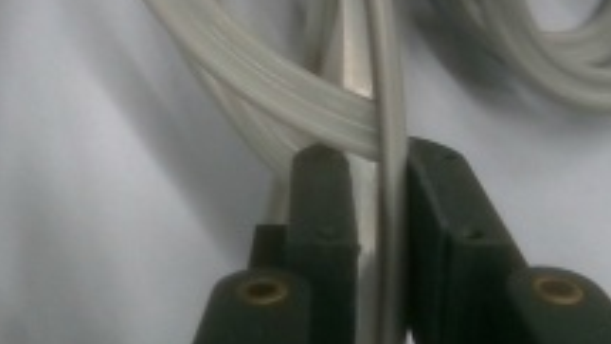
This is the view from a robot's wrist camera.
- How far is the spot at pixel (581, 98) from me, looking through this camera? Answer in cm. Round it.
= 15
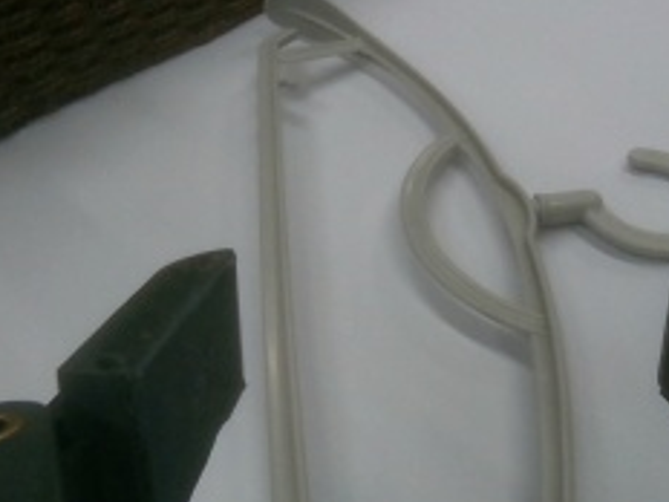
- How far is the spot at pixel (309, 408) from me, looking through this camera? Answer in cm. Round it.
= 21
